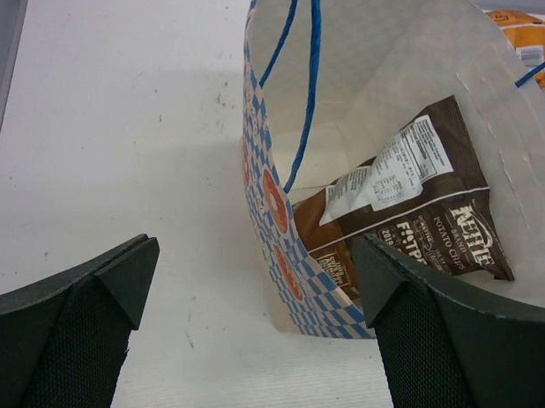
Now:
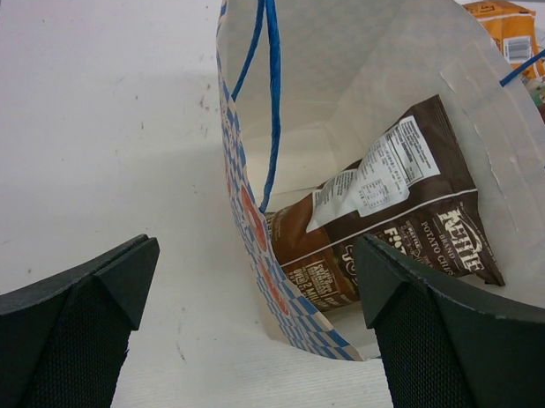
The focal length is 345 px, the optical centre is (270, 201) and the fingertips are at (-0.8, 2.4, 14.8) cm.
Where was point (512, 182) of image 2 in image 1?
[524, 180]
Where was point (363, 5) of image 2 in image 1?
[385, 6]
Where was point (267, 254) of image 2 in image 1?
[287, 235]
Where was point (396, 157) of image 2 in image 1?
[410, 154]
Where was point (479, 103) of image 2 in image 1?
[494, 104]
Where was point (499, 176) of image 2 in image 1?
[511, 174]
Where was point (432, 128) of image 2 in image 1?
[447, 127]
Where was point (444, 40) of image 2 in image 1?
[462, 43]
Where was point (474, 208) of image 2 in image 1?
[485, 205]
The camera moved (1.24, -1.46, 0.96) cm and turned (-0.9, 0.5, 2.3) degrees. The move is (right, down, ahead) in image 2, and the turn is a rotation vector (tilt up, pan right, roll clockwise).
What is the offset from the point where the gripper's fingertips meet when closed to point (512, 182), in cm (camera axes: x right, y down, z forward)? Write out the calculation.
Same point in image 1: (524, 180)
Lens distortion: small, but the shift is too small to rely on once the turn is undone
Depth ≈ 26.9 cm
Right of the camera ≈ 19.2 cm
Down from the camera ≈ -1.5 cm
From the fingertips = (right, down, depth) - fingertips = (19.2, -1.5, 26.9) - (-0.8, 2.4, 14.8) = (20.0, -3.9, 12.1) cm
Between the fingers? no
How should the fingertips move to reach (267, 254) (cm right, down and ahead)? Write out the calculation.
Same point in image 1: (287, 235)
Lens distortion: small
Without the rotation = (287, 235) rotated by (0.9, -0.5, -2.3) degrees = (285, 229)
Shift in y = 229 - 254 = -25 px
Pixels from centre = 229 - 201 = 28 px
Depth = (focal length · move down - pixels from centre · move ahead) / shift = (345 · (-1.46) - 28 · 0.96) / (-25) = (-503.7 - 26.88) / (-25) = -530.58 / (-25) = 21.2 cm
Right of the camera = (x - centre x) · depth / focal length = (267 - 270) · 21.2 / 345 = -0.2 cm
Down from the camera = (y - centre y) · depth / focal length = (254 - 201) · 21.2 / 345 = 3.3 cm
From the fingertips = (right, down, depth) - fingertips = (-0.2, 3.3, 21.2) - (-0.8, 2.4, 14.8) = (0.6, 0.9, 6.4) cm
Between the fingers? no
